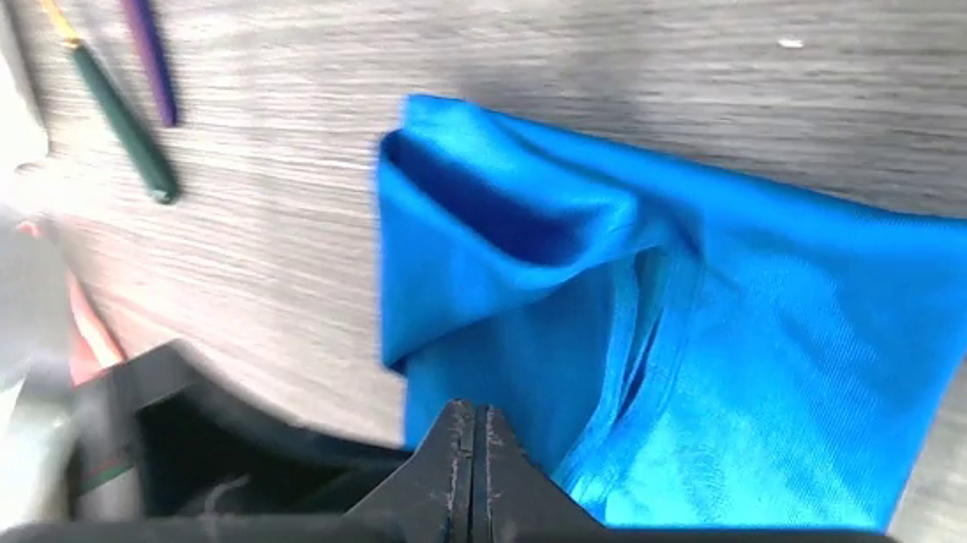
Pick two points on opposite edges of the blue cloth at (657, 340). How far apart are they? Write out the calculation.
True size: about 14.1 cm
Opposite edges: (381, 278), (935, 403)
Size in pixels = sqrt((935 - 381)^2 + (403 - 278)^2) = 568 px
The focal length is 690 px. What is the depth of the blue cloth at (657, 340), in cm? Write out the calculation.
Distance from the camera = focal length * true size / size in pixels = 690 * 14.1 / 568 = 17.1 cm
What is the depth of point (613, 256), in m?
0.165
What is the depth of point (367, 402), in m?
0.281
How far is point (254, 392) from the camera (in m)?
0.340
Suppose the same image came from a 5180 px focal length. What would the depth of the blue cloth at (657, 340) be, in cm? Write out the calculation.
Distance from the camera = focal length * true size / size in pixels = 5180 * 14.1 / 568 = 128.6 cm
